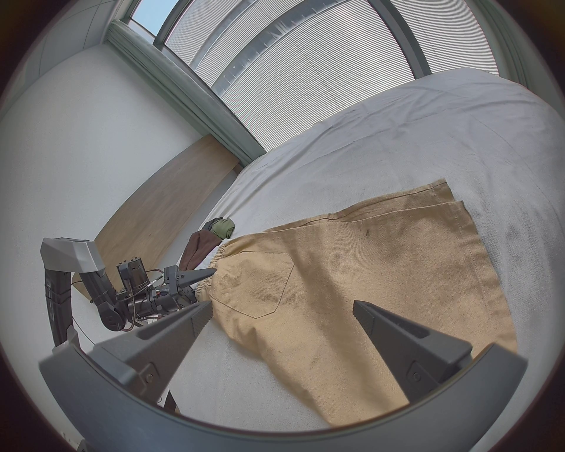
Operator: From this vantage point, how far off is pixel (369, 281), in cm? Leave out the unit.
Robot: 15.8
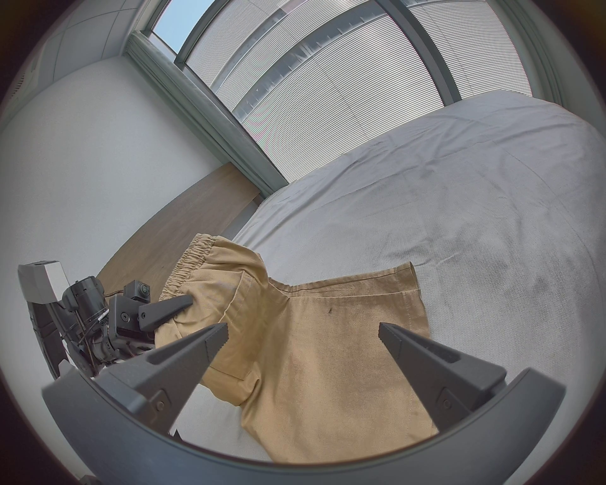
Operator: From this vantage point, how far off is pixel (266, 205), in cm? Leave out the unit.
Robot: 120.0
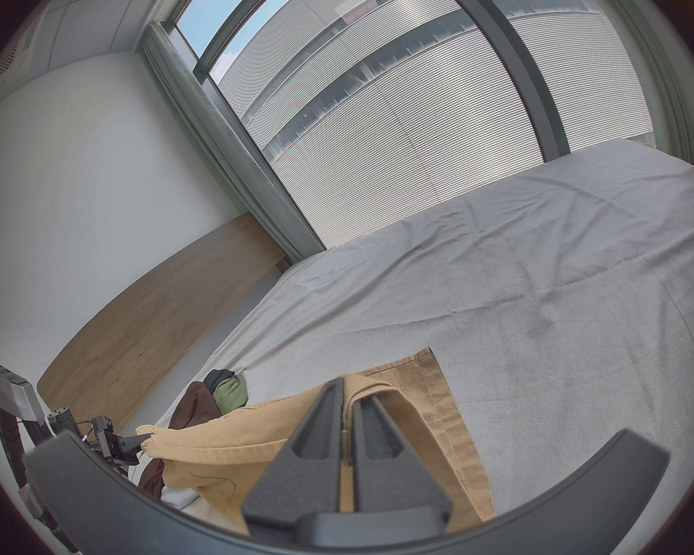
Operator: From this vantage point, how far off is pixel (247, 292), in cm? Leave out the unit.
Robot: 106.6
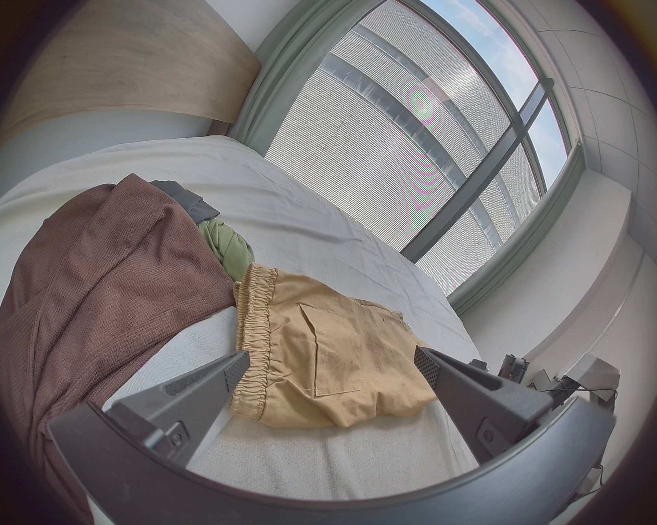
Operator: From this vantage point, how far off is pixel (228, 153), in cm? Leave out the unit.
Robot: 61.6
